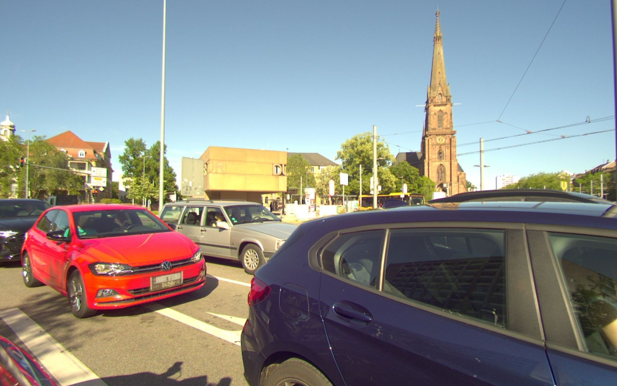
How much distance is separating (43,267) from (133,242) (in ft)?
5.76

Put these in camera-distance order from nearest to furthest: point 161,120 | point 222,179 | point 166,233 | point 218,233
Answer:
point 166,233 < point 218,233 < point 161,120 < point 222,179

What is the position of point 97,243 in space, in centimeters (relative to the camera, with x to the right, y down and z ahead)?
(-278, 65, 443)

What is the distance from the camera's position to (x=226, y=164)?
38.0 metres

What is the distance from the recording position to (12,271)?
7.38 m

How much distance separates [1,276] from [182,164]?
26.7 feet

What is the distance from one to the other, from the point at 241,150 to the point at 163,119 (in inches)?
890

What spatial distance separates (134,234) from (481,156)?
31198mm

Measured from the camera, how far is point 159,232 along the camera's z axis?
17.4 feet

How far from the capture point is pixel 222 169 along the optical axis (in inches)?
1488

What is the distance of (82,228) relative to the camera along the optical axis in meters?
5.57

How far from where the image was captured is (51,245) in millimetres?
4953

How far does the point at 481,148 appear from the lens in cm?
3046

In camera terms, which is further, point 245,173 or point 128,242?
point 245,173

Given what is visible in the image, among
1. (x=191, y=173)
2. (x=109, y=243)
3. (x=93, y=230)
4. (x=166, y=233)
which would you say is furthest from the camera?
(x=191, y=173)

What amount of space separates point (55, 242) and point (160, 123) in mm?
12367

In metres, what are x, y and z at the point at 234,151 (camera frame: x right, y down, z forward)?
(-8.30, -4.55, 38.47)

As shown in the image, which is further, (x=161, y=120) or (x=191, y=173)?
(x=161, y=120)

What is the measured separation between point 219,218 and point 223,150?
31.1m

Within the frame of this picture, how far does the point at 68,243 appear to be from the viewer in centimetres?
461

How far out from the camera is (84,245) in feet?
14.4

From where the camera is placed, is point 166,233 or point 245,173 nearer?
point 166,233

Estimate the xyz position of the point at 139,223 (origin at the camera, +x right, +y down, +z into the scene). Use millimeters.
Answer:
(-3232, 558, 6481)
